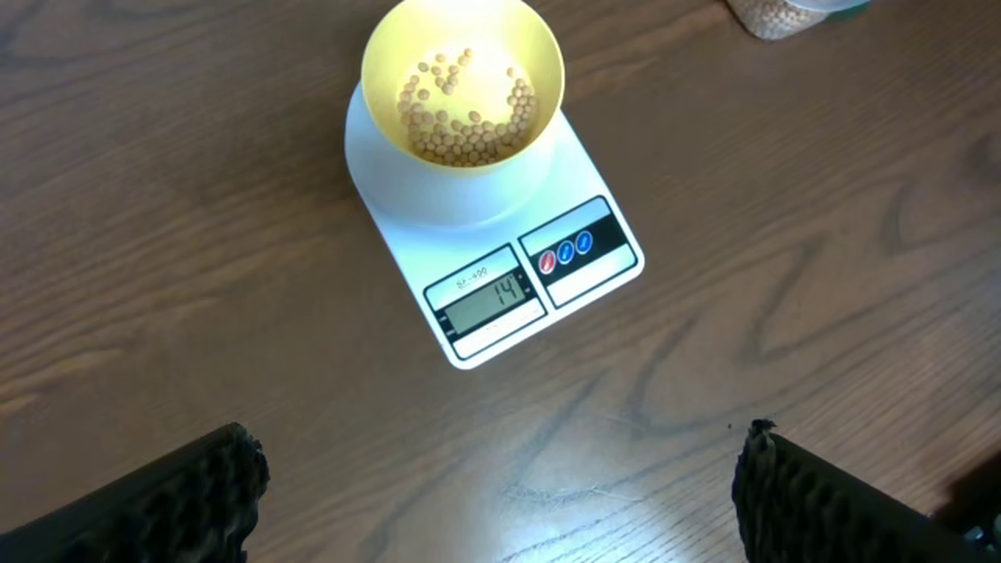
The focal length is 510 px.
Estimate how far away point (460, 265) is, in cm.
34.1
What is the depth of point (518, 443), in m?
0.34
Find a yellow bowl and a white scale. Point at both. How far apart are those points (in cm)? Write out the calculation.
Yellow bowl: pixel (426, 28), depth ≈ 32.4 cm
White scale: pixel (509, 260), depth ≈ 34.4 cm
Gap across the image ≈ 15.7 cm
Depth gap = 34.4 − 32.4 = 2.0 cm
Distance = √(gap across the image² + depth gap²) = √(15.7² + 2.0²) = 15.8 cm
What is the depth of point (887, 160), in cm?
38.4
